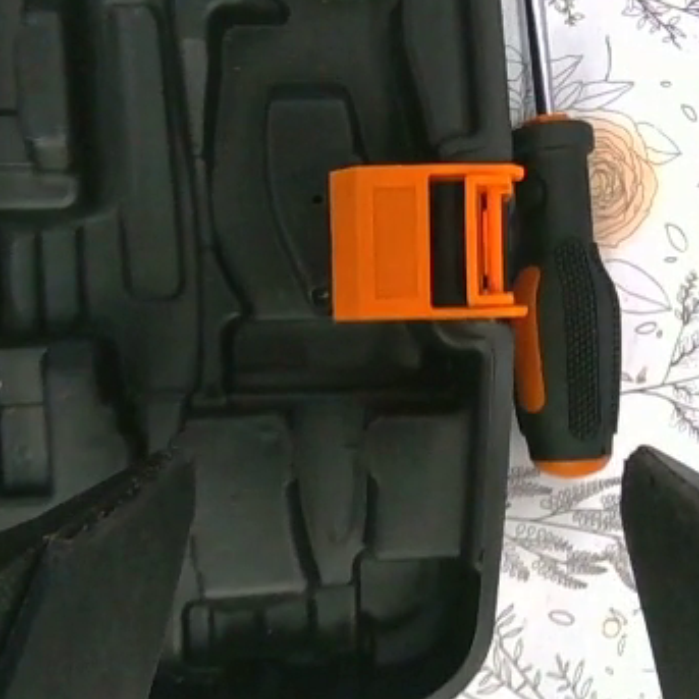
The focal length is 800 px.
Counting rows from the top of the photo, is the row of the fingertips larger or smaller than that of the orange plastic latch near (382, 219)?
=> larger
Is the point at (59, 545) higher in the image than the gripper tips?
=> no
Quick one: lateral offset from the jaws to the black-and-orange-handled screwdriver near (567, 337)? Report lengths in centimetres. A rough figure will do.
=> right 4
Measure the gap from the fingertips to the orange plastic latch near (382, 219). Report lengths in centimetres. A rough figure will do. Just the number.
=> 6
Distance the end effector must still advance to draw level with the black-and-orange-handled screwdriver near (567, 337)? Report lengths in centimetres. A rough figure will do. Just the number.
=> 6
